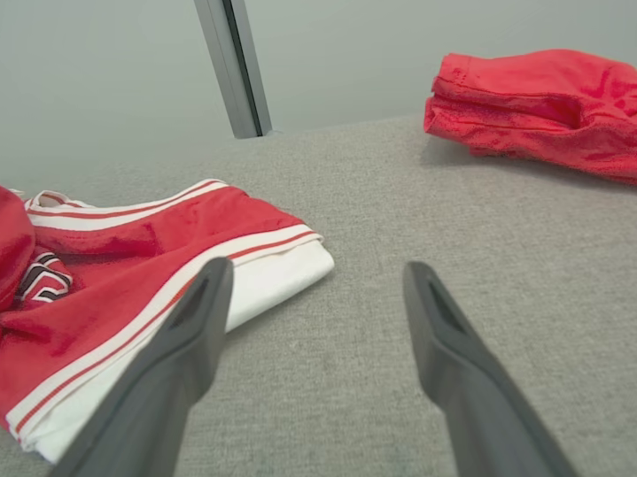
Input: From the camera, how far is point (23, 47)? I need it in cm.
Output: Depth: 62.2 centimeters.
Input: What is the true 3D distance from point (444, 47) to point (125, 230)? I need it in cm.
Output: It comes to 54.4 centimeters.
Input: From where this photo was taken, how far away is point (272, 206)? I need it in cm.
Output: About 25.7 centimeters from the camera.
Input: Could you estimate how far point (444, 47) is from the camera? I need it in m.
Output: Point (444, 47) sits about 0.618 meters away.
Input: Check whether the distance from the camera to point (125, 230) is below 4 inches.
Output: No.
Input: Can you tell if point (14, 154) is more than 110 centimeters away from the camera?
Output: No.
